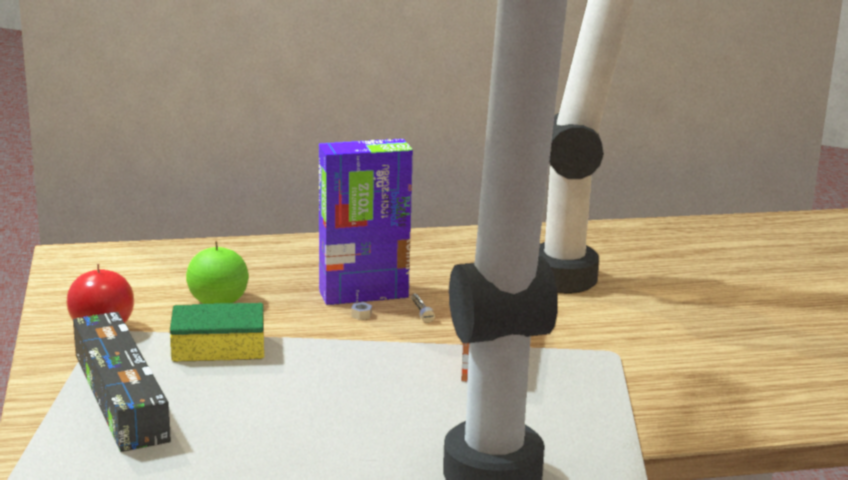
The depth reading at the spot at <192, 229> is 1.7 m.
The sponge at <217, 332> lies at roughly 1.2 m from the camera.
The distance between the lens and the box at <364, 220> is 1.4 m.
